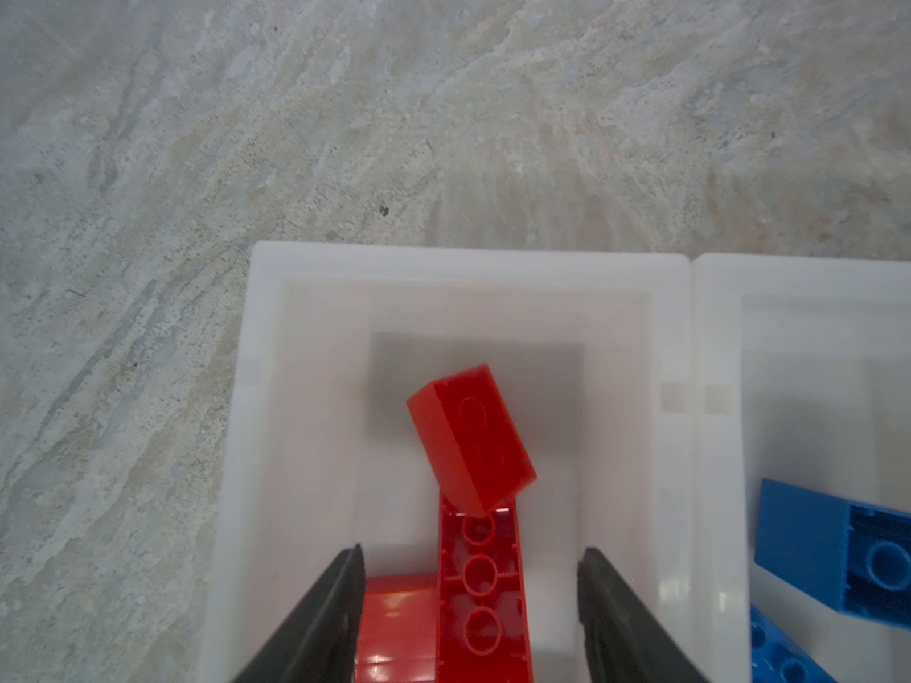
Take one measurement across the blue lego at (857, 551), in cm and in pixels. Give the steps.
Real size ≈ 3.2 cm
Opposite edges: (843, 612), (869, 505)
Size in pixels = √((869 − 843)² + (612 − 505)²) = 110 px
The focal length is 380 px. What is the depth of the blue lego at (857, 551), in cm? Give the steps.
Depth = focal length × real size / size in pixels = 380 × 3.2 / 110 = 11.1 cm
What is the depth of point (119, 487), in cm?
18.3
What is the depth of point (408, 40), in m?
0.204
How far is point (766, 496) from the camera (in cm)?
15.2
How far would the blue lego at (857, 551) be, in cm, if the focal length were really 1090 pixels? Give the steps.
Depth = focal length × real size / size in pixels = 1090 × 3.2 / 110 = 31.7 cm
